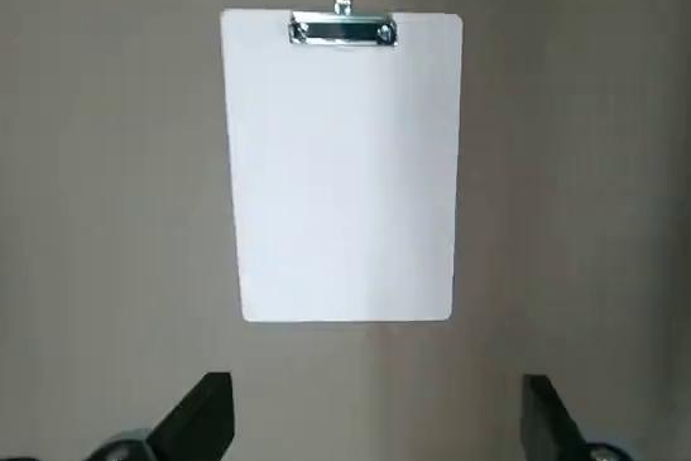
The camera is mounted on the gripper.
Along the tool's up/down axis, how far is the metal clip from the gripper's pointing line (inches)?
7.6 inches up.
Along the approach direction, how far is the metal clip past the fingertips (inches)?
12.7 inches.
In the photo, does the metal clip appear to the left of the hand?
Yes.
